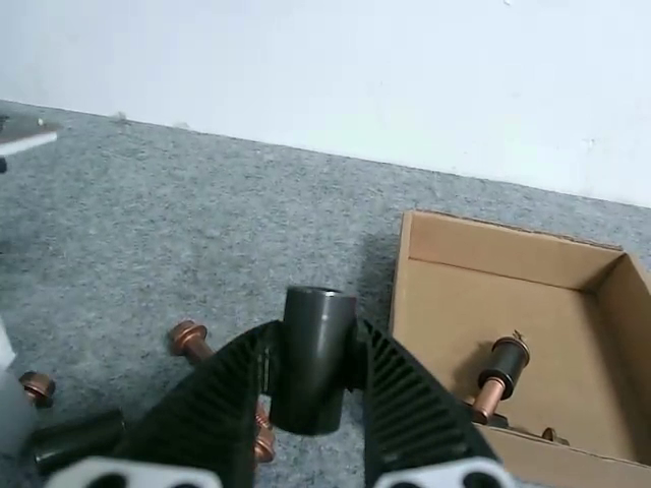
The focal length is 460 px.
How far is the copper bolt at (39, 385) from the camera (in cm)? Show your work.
Real span ≈ 1.8 cm
Endpoints: (32, 371), (49, 406)
Span in the image = √((49 - 32)² + (406 - 371)²) = 39 px
Distance from the camera = focal length · real span / span in the image = 460 · 1.8 / 39 = 21.2 cm
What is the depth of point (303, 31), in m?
0.393
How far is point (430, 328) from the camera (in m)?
0.282
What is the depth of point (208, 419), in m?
0.086
